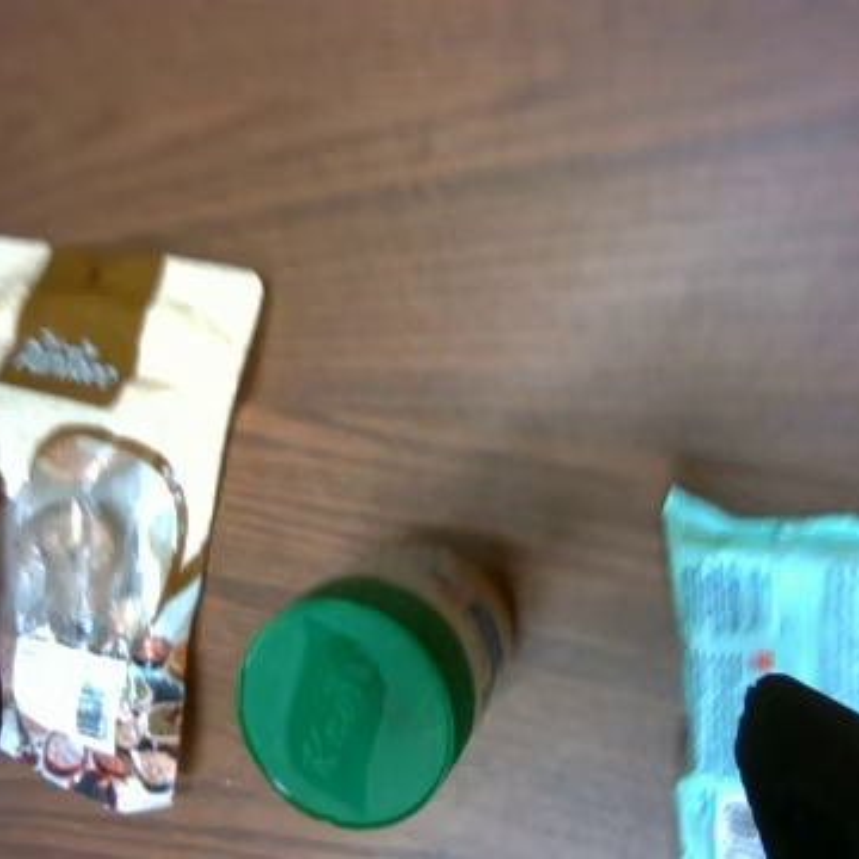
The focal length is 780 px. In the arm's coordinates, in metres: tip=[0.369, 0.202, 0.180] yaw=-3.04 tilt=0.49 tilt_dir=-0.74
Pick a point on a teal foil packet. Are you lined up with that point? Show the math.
Teal foil packet: pixel (822, 597)
Going straight down, the gripper lands at: (556, 493)
Offset right in the image ≈ 0.077 m
Offset up in the image ≈ -0.022 m
Image right, in the arm's axes = (cos(yaw), sin(yaw)) = (cos(-3.04), sin(-3.04)) = (-0.995, -0.101)
Image up, in the arm's axes = (-sin(yaw), cos(yaw)) = (0.101, -0.995)
Move = offset right × image right + offset up × image up = 0.077 × (-0.995, -0.101) + (-0.022) × (0.101, -0.995) = (-0.079, 0.014) m
New position = tip + move = (0.369, 0.202) + (-0.079, 0.014) = (0.290, 0.216) m
Distance to move = √((-0.079)² + 0.014²) = 0.080 m
Lined up (within 0.02 m)? 0.080 ≥ 0.02, so no
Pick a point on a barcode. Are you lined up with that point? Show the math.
Barcode: pixel (89, 700)
Going straight down, the gripper lands at: (556, 493)
Offset right in the image ≈ -0.182 m
Offset up in the image ≈ -0.091 m
Image right, in the arm's axes = (cos(yaw), sin(yaw)) = (cos(-3.04), sin(-3.04)) = (-0.995, -0.101)
Image up, in the arm's axes = (-sin(yaw), cos(yaw)) = (0.101, -0.995)
Move = offset right × image right + offset up × image up = -0.182 × (-0.995, -0.101) + (-0.091) × (0.101, -0.995) = (0.172, 0.109) m
New position = tip + move = (0.369, 0.202) + (0.172, 0.109) = (0.541, 0.311) m
Distance to move = √(0.172² + 0.109²) = 0.204 m
Lined up (within 0.02 m)? 0.204 ≥ 0.02, so no
